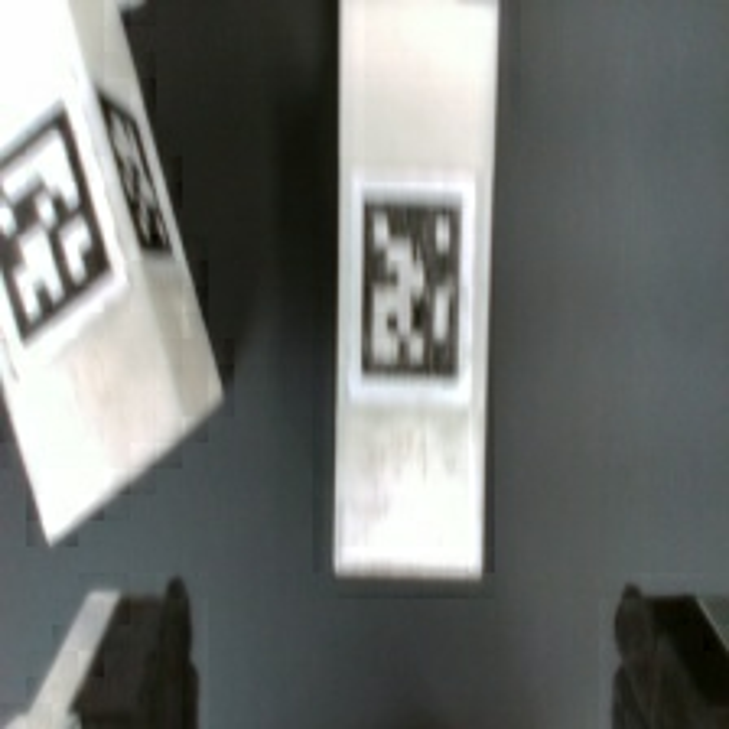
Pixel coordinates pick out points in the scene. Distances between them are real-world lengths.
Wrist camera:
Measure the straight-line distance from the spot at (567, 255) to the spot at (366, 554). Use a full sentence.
In the real scene, the spot at (567, 255) and the spot at (366, 554) are separated by 7.0 cm, point to point.
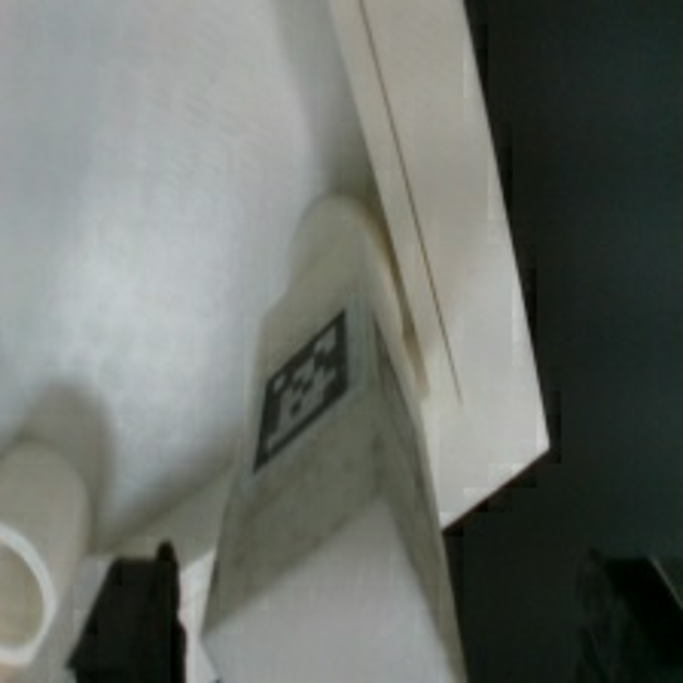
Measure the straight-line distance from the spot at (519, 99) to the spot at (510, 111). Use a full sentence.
In the real scene, the spot at (519, 99) and the spot at (510, 111) are separated by 0.3 cm, point to point.
